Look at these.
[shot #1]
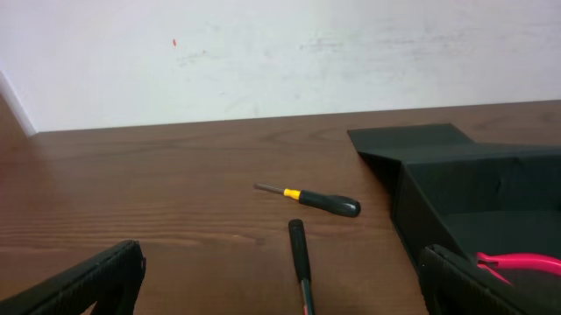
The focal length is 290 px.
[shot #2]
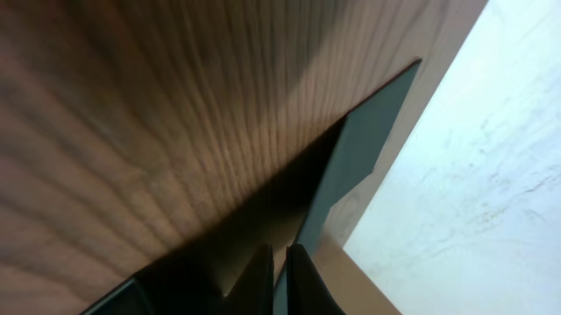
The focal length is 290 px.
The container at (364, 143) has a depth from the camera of 26.7 cm.
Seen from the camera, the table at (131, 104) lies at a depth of 8.6 cm.
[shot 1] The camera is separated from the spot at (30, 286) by 28.8 cm.
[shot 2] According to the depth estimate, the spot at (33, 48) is 6.1 cm from the camera.
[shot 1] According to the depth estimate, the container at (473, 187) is 32.0 cm from the camera.
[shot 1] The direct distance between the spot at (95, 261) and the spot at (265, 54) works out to 53.0 cm.
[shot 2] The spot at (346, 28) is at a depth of 13.1 cm.
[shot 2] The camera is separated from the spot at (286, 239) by 35.0 cm.
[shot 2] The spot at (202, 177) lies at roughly 13.8 cm from the camera.
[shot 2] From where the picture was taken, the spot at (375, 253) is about 78.0 cm away.
